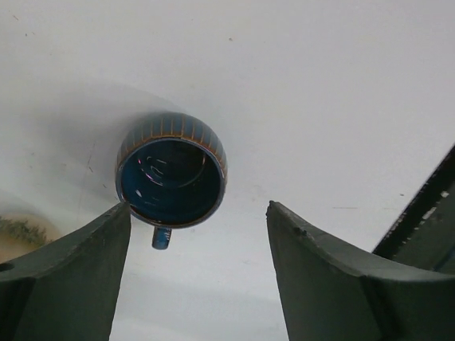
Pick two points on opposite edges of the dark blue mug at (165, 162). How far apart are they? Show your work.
Actual size ≈ 8.6 cm
Edges: (138, 124), (204, 219)
Size in the image = sqrt((204 - 138)^2 + (219 - 124)^2) = 116 px
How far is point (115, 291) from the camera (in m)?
0.126
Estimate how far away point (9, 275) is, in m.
0.066
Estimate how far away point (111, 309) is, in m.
0.121
